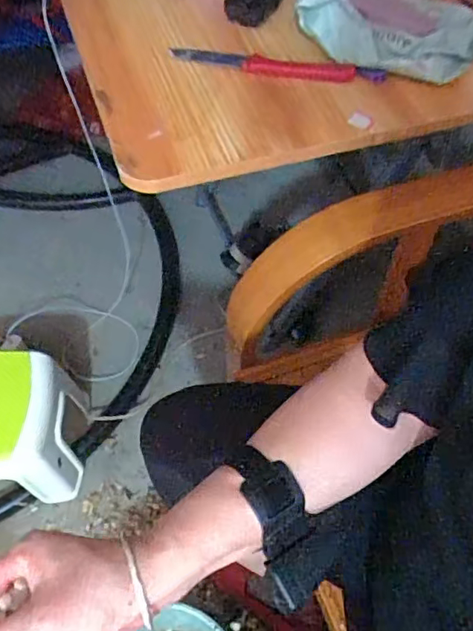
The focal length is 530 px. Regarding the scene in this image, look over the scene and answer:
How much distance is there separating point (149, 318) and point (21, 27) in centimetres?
69.5

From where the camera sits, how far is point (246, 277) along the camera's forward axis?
26.24 inches

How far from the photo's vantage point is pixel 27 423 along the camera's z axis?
2.829ft

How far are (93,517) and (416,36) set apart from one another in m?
0.892

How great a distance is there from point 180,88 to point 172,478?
0.412 m

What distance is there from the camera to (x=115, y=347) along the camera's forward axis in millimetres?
1225

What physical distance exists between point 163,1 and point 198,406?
53.5 cm

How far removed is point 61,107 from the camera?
56.66 inches

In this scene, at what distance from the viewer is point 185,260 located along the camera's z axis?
1.315 m

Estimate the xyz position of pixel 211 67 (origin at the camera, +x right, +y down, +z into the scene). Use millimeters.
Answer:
(-27, -273, 586)

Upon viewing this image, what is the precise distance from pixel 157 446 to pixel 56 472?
41.2cm

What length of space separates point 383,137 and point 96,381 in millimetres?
773

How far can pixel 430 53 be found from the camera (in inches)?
22.14

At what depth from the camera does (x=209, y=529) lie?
339 mm

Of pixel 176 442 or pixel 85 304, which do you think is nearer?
pixel 176 442

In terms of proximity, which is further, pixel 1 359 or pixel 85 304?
pixel 85 304

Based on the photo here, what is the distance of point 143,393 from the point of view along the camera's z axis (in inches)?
42.20

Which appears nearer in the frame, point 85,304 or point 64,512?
point 64,512

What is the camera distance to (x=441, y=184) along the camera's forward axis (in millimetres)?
614

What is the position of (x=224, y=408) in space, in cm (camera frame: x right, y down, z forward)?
(-1.4, 10.3, 58.8)

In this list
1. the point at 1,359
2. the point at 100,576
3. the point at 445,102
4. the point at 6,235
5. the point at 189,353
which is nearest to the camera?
the point at 100,576

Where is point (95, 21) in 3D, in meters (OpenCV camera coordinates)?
(-0.177, -0.369, 0.674)

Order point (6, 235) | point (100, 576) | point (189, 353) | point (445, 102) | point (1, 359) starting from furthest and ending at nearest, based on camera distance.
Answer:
point (6, 235) > point (189, 353) > point (1, 359) > point (445, 102) > point (100, 576)
